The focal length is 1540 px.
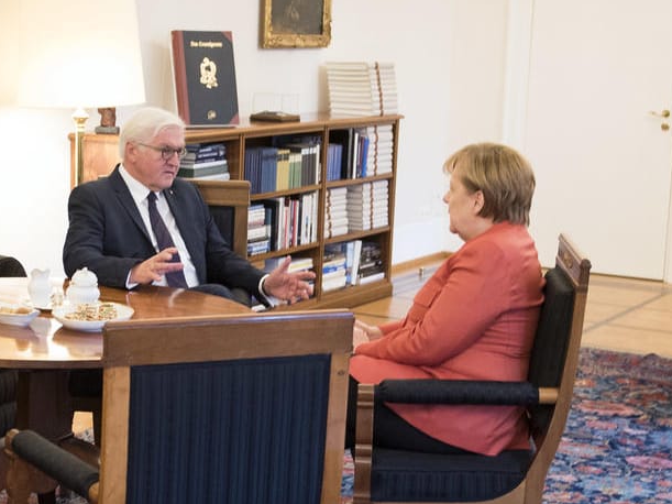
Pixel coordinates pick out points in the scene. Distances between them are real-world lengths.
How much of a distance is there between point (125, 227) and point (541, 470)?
5.52 ft

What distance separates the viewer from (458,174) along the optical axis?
4.09 meters

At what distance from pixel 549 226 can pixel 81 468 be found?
7.75 m

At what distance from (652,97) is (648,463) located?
15.6 ft

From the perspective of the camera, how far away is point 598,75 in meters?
10.3

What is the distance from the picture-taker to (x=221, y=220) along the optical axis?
5666 millimetres

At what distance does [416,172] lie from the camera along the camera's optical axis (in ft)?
32.7

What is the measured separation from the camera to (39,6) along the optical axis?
18.9 ft

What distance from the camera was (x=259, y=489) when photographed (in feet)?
9.97

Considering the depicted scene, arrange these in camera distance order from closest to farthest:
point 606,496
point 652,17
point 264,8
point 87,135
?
point 606,496, point 87,135, point 264,8, point 652,17

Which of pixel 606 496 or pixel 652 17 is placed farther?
pixel 652 17

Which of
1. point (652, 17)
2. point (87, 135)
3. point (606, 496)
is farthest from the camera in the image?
point (652, 17)

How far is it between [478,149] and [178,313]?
0.94 m

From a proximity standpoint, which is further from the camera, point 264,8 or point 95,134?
point 264,8

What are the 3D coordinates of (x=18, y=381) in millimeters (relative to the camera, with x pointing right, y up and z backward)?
(-958, -389, -4581)

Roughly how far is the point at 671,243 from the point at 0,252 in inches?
203

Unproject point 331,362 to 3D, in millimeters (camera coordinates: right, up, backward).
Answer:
(-10, -219, -3036)

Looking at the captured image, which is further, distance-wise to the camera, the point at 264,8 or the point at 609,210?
the point at 609,210

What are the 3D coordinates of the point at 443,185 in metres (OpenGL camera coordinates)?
(0.72, 0.45, -10.44)

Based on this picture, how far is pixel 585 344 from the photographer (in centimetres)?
794

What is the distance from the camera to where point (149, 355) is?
9.27 ft

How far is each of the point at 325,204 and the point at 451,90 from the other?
2481 mm

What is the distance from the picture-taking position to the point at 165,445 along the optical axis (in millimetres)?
2914
